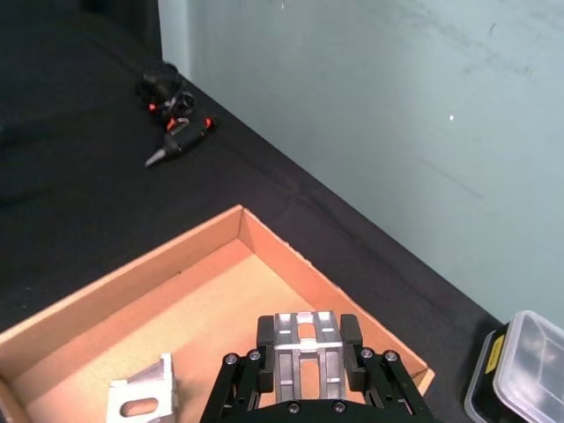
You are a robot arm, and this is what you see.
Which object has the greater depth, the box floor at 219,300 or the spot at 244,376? The box floor at 219,300 is the farther one.
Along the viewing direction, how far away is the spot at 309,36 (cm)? The camera is 67.1 cm from the spot at 309,36.
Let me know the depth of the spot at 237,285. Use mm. I'd say 297 mm.
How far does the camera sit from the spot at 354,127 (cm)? Around 68.1 cm.
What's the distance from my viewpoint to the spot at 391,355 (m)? Close to 0.138 m.
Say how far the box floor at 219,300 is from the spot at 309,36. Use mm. Around 576 mm.
